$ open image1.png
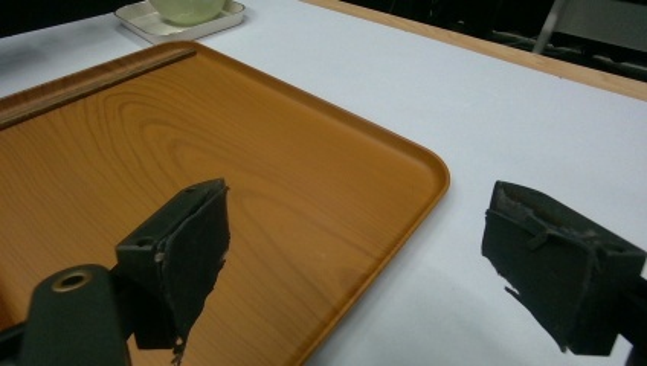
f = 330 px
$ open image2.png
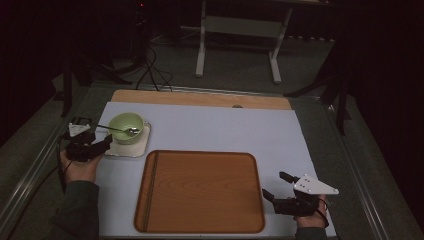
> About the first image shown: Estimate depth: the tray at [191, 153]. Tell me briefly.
Maybe 274 mm.
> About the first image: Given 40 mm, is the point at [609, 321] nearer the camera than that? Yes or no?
no
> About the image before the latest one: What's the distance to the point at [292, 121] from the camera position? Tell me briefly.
Estimated at 304 mm.
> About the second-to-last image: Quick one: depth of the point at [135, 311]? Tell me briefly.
Roughly 65 mm.
